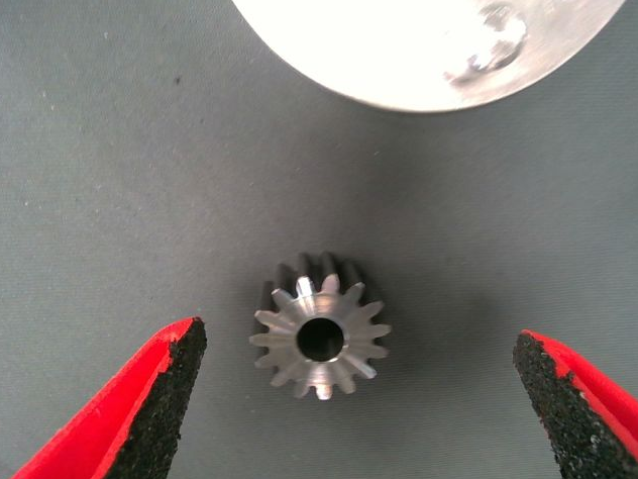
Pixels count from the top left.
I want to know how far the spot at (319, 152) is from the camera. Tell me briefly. I'd estimate 4.9 inches.
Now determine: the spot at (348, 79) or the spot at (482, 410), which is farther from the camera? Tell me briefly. The spot at (482, 410) is more distant.
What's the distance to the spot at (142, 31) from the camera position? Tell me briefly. Estimated at 4.5 inches.
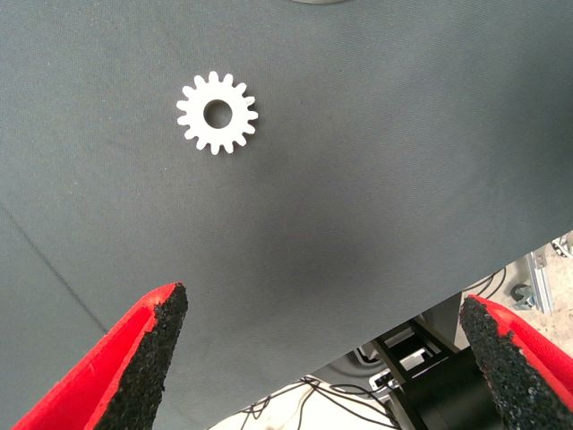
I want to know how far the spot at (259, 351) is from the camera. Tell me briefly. I'd estimate 9.7 inches.
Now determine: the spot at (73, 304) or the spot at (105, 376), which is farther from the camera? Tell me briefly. The spot at (73, 304) is more distant.
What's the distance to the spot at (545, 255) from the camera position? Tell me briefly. Estimated at 47.0 inches.
